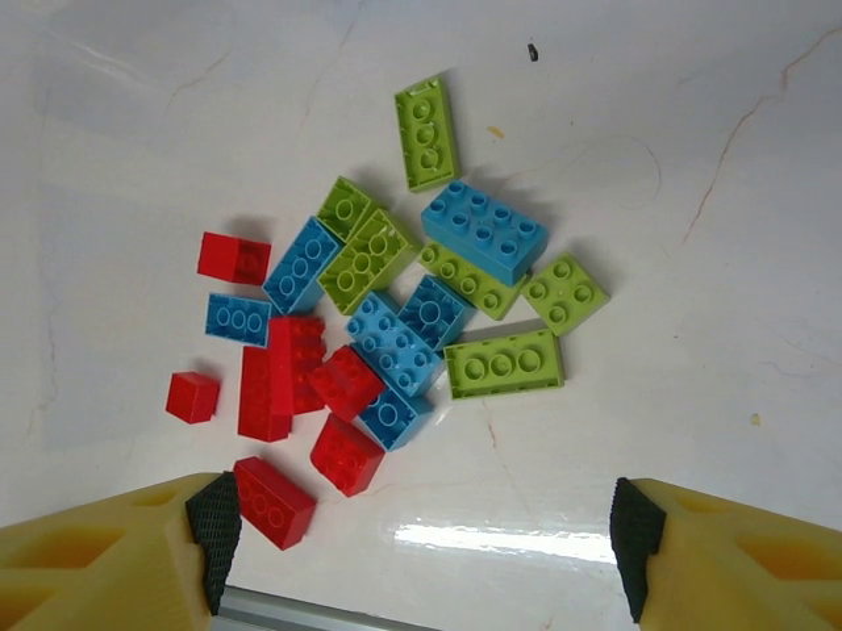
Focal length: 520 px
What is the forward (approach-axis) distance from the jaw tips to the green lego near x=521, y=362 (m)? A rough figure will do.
approximately 0.17 m
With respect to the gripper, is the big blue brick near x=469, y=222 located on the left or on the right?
right
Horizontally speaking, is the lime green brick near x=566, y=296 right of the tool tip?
yep
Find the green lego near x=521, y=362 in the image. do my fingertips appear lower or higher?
lower
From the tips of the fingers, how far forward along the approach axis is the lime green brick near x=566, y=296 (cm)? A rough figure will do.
approximately 17 cm
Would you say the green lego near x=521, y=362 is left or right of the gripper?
right
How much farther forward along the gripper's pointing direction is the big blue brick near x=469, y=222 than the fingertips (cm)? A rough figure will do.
approximately 20 cm
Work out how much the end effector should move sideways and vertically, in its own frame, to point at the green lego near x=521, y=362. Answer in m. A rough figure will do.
right by 0.05 m, down by 0.08 m
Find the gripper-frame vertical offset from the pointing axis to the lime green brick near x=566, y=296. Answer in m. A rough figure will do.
down by 0.04 m
